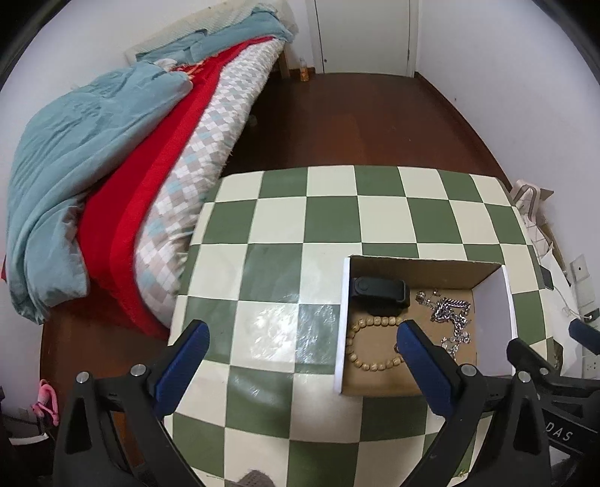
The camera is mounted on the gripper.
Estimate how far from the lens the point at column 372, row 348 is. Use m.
Looks like 0.225m.
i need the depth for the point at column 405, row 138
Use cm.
The camera is 104.2cm from the point at column 405, row 138.
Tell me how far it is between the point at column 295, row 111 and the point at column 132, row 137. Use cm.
Roughly 114.5cm in a straight line.
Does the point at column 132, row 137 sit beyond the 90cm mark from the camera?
no
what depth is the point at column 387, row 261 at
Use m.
About 0.200m from the camera.
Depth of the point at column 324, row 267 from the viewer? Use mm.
Depth: 277mm.
